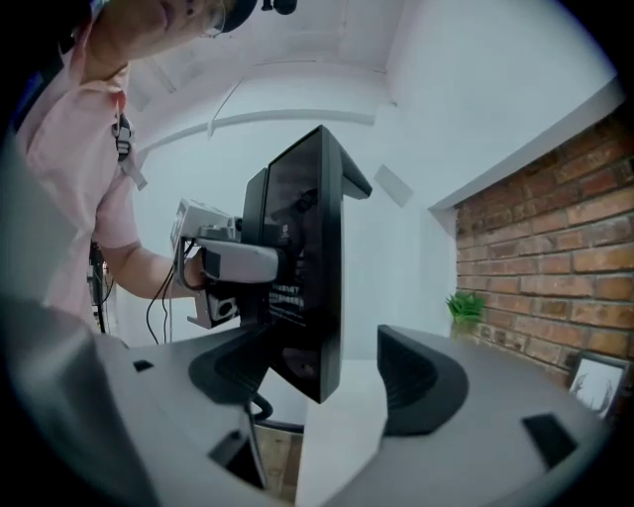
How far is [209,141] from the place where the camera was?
867 millimetres

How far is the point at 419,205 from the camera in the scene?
2.016 ft

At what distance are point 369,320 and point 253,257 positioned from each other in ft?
2.37

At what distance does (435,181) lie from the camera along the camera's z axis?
52.3cm

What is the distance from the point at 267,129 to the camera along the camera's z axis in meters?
0.86

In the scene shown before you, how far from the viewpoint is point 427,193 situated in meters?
0.58

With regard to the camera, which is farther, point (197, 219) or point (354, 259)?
point (354, 259)

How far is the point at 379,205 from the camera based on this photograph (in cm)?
76.5

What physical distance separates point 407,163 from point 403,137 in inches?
9.13

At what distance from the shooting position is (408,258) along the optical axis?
64.9 cm

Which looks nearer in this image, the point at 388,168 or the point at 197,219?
the point at 197,219

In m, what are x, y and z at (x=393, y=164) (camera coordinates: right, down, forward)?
(0.363, -0.443, 0.646)

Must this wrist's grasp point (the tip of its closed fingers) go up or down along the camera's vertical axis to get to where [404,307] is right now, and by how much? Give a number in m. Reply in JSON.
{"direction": "down", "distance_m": 0.195}

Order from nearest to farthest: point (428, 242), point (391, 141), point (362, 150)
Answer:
point (428, 242) < point (391, 141) < point (362, 150)

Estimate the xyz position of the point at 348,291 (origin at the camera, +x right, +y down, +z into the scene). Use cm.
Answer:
(13.0, 19.0, 70.7)

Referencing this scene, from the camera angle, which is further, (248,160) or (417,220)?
(248,160)

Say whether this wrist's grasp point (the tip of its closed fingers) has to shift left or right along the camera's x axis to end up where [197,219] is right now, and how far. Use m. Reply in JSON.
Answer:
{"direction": "left", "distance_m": 0.129}

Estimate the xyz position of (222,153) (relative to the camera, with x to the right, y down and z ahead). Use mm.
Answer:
(-714, -713, 844)

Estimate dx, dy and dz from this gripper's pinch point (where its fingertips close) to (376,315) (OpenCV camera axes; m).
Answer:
(0.281, 0.257, 0.575)

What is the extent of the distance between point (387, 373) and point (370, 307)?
26.91 inches

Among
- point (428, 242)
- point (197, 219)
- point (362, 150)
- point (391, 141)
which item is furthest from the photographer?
point (362, 150)

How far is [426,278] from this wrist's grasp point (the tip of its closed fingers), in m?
0.65

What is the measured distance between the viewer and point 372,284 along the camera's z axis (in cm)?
70.6

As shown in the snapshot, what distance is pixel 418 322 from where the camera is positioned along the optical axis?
53.8 centimetres

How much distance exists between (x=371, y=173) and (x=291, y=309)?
90.7 cm

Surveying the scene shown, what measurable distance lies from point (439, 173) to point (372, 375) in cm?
82.6

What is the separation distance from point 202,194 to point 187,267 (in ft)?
3.34
